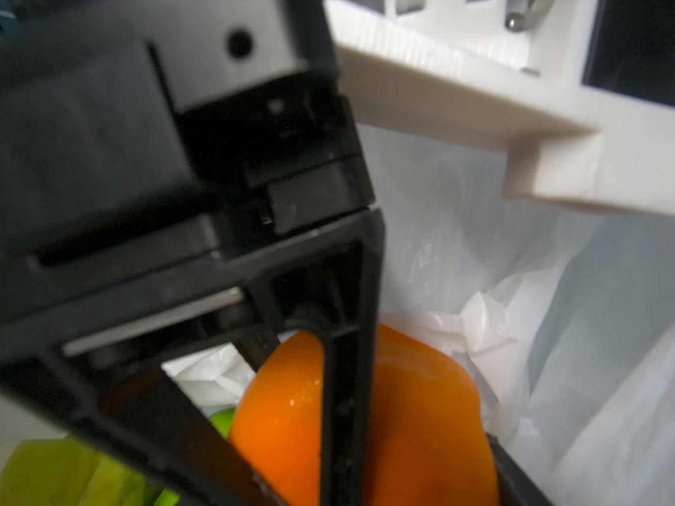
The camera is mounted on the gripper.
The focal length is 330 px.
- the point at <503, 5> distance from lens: 7.1 cm
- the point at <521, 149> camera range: 7.6 cm
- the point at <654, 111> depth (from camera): 6.3 cm
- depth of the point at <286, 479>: 6.9 cm
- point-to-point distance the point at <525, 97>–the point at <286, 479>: 8.5 cm
